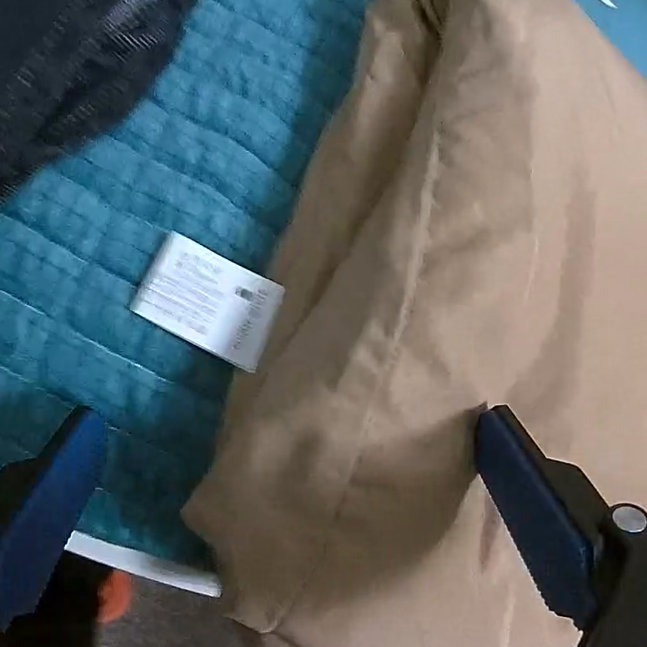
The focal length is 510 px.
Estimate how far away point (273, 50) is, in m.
0.168
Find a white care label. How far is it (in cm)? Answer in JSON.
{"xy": [208, 310], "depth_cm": 13.6}
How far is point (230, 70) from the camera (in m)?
0.159
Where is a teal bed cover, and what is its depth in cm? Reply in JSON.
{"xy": [91, 271], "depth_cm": 12.9}
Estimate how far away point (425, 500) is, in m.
0.105
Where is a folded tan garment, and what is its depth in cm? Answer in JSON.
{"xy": [524, 254], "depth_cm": 12.3}
